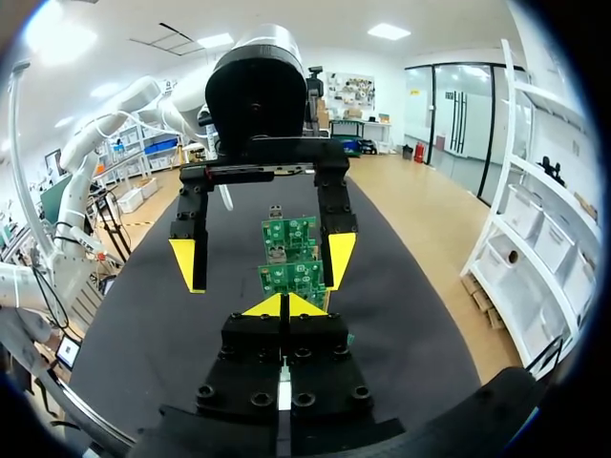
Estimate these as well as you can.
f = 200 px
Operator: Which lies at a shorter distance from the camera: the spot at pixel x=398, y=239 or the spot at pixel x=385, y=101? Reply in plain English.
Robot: When the spot at pixel x=398, y=239 and the spot at pixel x=385, y=101 are compared by distance to the camera, the closer is the spot at pixel x=398, y=239.
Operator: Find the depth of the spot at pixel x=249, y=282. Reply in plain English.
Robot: The spot at pixel x=249, y=282 has a depth from the camera of 0.34 m.
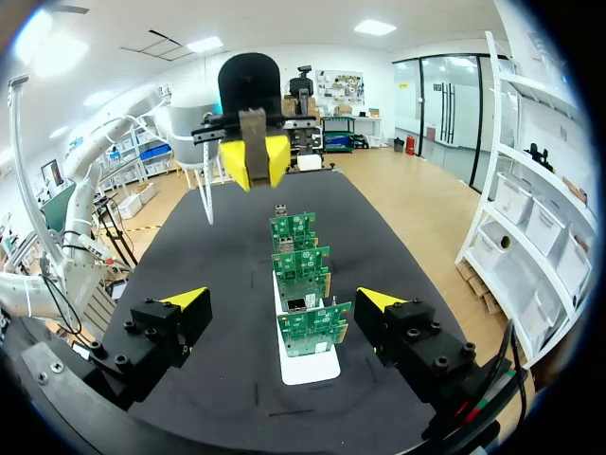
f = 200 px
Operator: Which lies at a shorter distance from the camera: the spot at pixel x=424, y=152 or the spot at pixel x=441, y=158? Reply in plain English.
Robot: When the spot at pixel x=424, y=152 and the spot at pixel x=441, y=158 are compared by distance to the camera, the closer is the spot at pixel x=441, y=158.
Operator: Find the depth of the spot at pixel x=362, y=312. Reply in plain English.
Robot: The spot at pixel x=362, y=312 has a depth from the camera of 0.09 m.
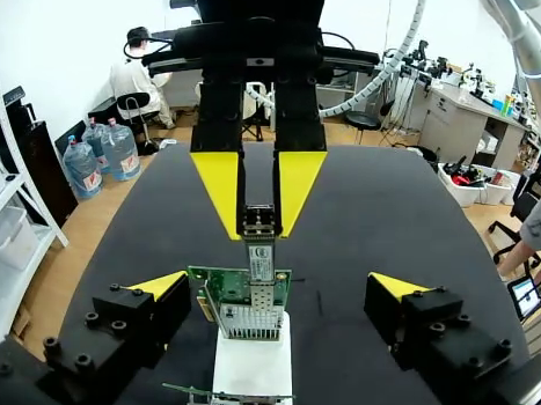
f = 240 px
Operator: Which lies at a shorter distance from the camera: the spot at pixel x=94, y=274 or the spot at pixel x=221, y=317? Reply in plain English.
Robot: When the spot at pixel x=94, y=274 and the spot at pixel x=221, y=317 are compared by distance to the camera, the closer is the spot at pixel x=221, y=317.
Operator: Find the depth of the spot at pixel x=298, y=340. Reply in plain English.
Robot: The spot at pixel x=298, y=340 has a depth from the camera of 0.24 m.
